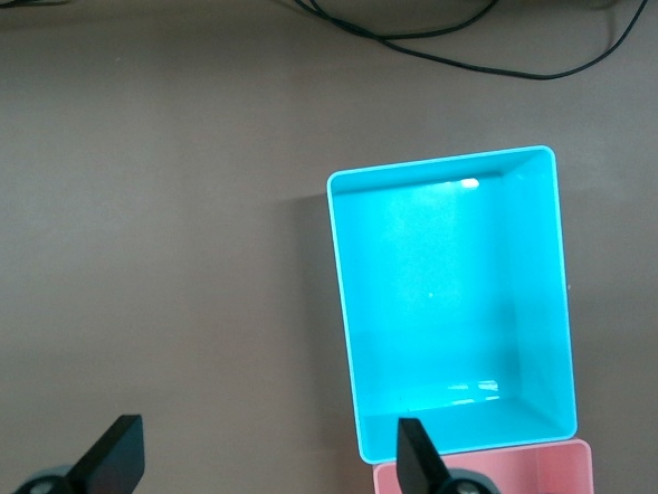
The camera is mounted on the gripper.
Q: For the next grasp on the blue bin near column 450, row 254, shift left or shift right?
A: right
Q: How far is the blue bin near column 450, row 254 from where the picture was taken, in millimeters?
A: 555
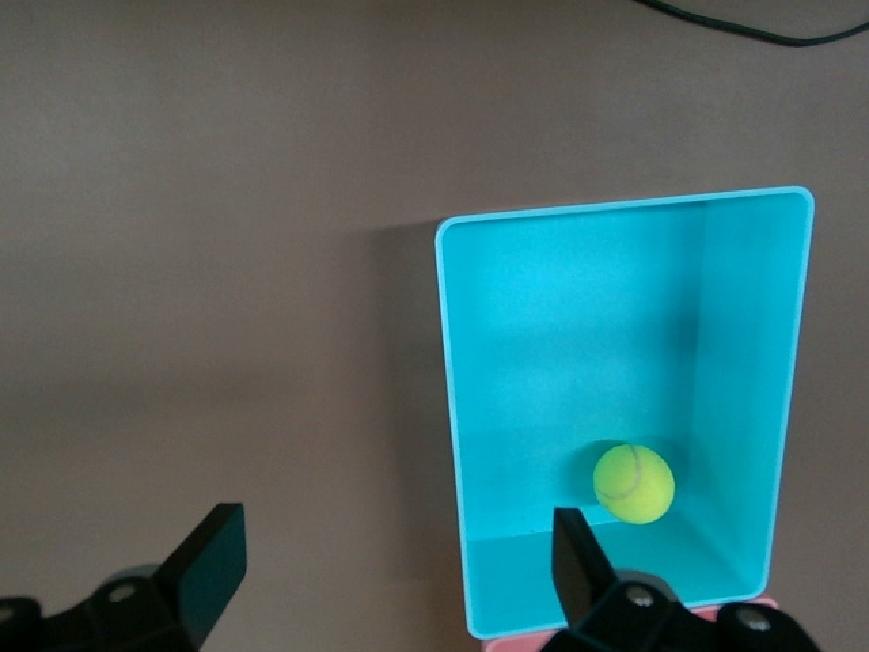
Q: For the next grasp on the tennis ball near column 634, row 485, shift left or shift right?
A: right
Q: How far is the blue bin near column 634, row 322 from where the picture was taken, in millimeters?
A: 448
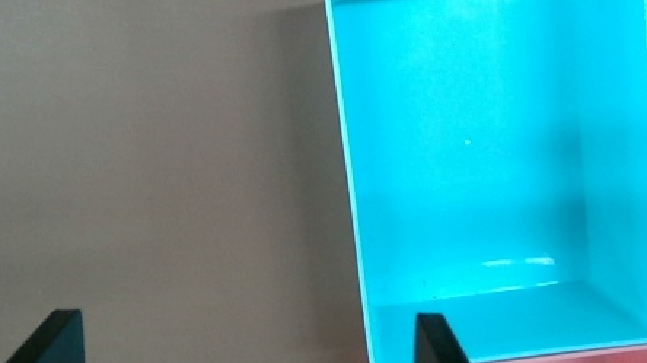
Q: For the next grasp on the blue bin near column 494, row 73, shift left or shift right?
A: right
Q: How far is the blue bin near column 494, row 73 from where the picture was taken, in millimeters?
A: 524
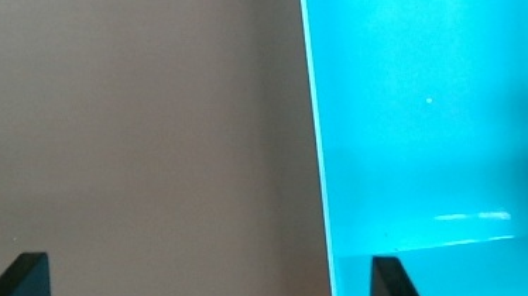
Q: For the next grasp on the blue bin near column 460, row 64, shift left or shift right?
A: right
Q: How far is the blue bin near column 460, row 64 from where the picture was taken, in millimeters?
A: 532
